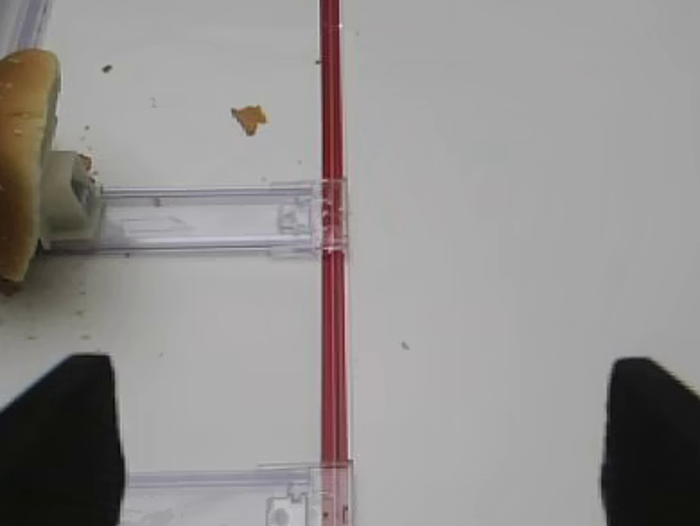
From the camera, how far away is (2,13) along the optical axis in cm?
47.8

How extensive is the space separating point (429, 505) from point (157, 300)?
0.143 metres

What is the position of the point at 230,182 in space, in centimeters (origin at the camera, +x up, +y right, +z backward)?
(3.9, -5.7, -41.7)

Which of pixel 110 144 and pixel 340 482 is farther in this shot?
pixel 110 144

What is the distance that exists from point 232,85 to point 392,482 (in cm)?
21.9

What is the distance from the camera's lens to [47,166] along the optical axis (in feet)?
1.197

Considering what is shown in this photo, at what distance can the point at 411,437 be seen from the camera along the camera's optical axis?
13.85 inches

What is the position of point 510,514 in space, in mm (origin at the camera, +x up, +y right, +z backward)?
(-93, 60, -336)

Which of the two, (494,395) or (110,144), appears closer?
(494,395)

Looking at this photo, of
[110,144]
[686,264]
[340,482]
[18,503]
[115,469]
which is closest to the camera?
[18,503]

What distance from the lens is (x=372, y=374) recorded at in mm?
365

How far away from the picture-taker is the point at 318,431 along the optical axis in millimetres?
353

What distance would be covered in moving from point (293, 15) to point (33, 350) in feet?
0.744

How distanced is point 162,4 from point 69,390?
416mm

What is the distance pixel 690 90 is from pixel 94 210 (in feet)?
0.992

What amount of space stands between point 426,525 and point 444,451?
28 mm

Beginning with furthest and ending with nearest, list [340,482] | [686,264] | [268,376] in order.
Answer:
[686,264]
[268,376]
[340,482]

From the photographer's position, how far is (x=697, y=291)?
0.385 metres

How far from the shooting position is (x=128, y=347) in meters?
0.372

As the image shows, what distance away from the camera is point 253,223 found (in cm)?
40.5

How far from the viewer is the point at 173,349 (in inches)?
14.64

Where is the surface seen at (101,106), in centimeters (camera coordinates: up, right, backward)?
(8.0, -12.6, -44.3)

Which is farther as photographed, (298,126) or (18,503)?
(298,126)
